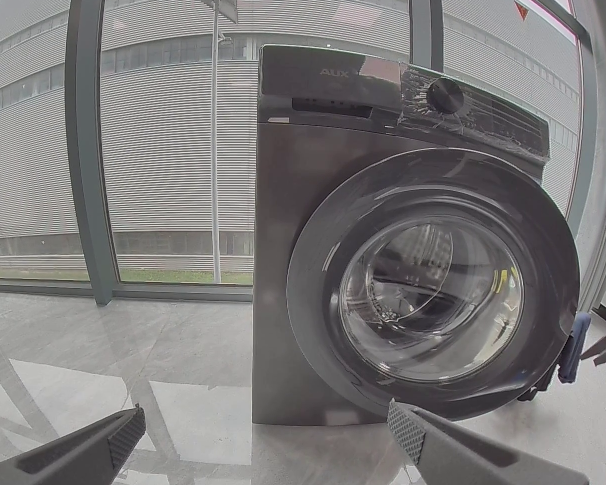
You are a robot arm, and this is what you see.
Operator: In this picture, how far from the camera is the spot at pixel <227, 192> in millimetres? Format: JSON
Robot: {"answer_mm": 1113}
Operator: Depth comparison between the spot at pixel <298, 422> and the spot at pixel <155, 307>: which is farther? Format: JSON
Robot: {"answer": "spot at pixel <155, 307>"}
Operator: For this image, determine the depth of the spot at pixel <249, 418>. I need it in millimetres. Format: JSON
Robot: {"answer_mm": 607}
Operator: So how far away from us is the spot at pixel <346, 63> in this picture in millimetres? Format: JSON
Robot: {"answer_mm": 355}
Operator: Could you tell me how far apart the spot at pixel <346, 63> and the spot at pixel <155, 307> really are in millimetres? Format: JSON
Robot: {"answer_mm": 1190}
Operator: I need to know which of the spot at pixel <474, 165> and the spot at pixel <263, 450> is farther from the camera. Format: JSON
Robot: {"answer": "spot at pixel <263, 450>"}
Operator: Let me check the distance from the spot at pixel <474, 165> to the spot at pixel <249, 418>. I need it in millimetres. Format: JSON
Robot: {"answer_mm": 778}
Operator: Between the spot at pixel <298, 422> and the spot at pixel <227, 192>, how far is it in millimetres? Format: JSON
Robot: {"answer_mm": 931}
